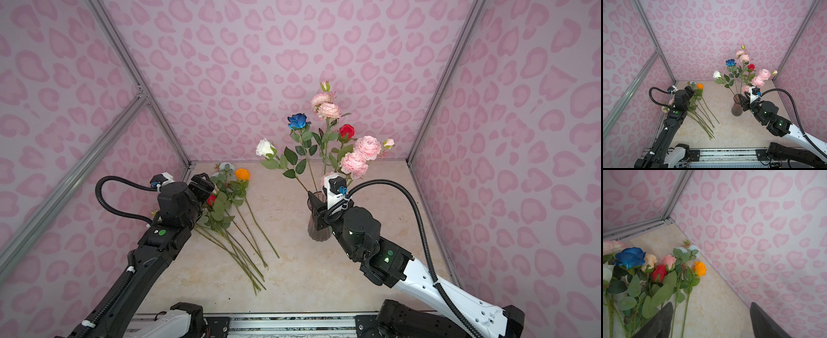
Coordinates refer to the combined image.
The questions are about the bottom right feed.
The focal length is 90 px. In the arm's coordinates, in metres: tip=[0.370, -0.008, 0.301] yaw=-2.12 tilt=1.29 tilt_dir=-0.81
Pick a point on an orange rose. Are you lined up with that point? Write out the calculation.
Orange rose: at (700, 269)
Where the gripper would land if it went straight down: (637, 330)
Error right in the picture: about 0.155 m
Error up in the picture: about 0.222 m
Picture right, in the arm's axes = (cos(yaw), sin(yaw)) = (cos(-2.12), sin(-2.12)) = (-0.522, -0.853)
Picture up, in the arm's axes = (-sin(yaw), cos(yaw)) = (0.853, -0.522)
Move = error right * picture right + error up * picture up = 0.155 * (-0.522, -0.853) + 0.222 * (0.853, -0.522) = (0.108, -0.248) m
Goal = tip + move = (0.370, -0.008) + (0.108, -0.248) = (0.478, -0.256) m
Length of the move = sqrt(0.108^2 + (-0.248)^2) = 0.270 m
Lined up (within 0.02 m)? 0.270 >= 0.02, so no
